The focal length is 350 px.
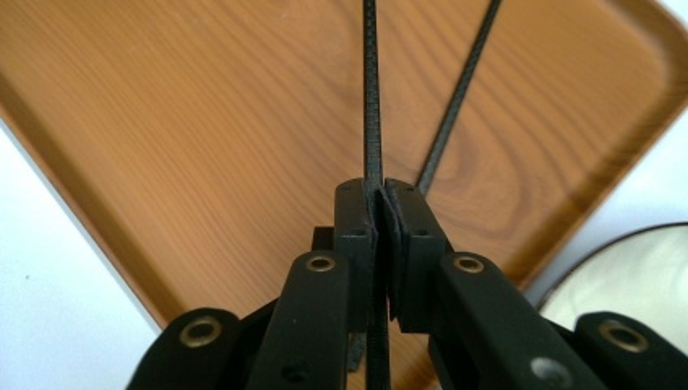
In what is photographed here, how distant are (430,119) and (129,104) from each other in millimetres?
130

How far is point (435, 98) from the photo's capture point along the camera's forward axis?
16.1 cm

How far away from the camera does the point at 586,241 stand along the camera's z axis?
0.155 m

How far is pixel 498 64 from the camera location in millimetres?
169

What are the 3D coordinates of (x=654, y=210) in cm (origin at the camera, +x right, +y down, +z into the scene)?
(14.4, 0.7, 16.2)

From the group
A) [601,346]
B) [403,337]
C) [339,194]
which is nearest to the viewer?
[601,346]

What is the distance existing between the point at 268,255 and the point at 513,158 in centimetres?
11.5

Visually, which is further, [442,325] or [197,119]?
[197,119]

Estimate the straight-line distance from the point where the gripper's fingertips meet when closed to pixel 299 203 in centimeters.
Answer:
4.2

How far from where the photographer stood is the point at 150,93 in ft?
0.493

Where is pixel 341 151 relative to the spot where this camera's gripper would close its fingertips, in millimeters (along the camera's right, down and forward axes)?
(-10, -25, 39)

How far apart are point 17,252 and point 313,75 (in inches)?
5.32

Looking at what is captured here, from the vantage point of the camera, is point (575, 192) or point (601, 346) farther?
point (575, 192)

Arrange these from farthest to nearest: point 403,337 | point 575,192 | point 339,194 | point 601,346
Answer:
point 575,192 → point 403,337 → point 339,194 → point 601,346

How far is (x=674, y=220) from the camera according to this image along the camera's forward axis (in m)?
0.162

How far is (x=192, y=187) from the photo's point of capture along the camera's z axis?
14.2 cm

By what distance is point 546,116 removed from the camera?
0.164 metres

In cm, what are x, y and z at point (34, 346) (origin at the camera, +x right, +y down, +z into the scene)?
(-11.0, 5.4, 12.5)

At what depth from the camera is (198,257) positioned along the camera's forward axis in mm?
136

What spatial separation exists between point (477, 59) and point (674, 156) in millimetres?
106

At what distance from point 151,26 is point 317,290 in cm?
15.5

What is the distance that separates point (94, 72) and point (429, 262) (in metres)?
0.160

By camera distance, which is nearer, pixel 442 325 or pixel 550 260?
pixel 442 325

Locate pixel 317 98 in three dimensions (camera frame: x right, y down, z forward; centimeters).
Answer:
(-1.2, -4.3, 15.6)

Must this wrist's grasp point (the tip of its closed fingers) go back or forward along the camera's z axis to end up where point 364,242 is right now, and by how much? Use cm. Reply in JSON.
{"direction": "back", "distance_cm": 3.4}

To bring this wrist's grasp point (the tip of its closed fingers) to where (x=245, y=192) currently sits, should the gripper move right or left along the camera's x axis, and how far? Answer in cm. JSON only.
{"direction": "left", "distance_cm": 4.9}

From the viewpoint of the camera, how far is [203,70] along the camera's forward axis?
6.10 inches
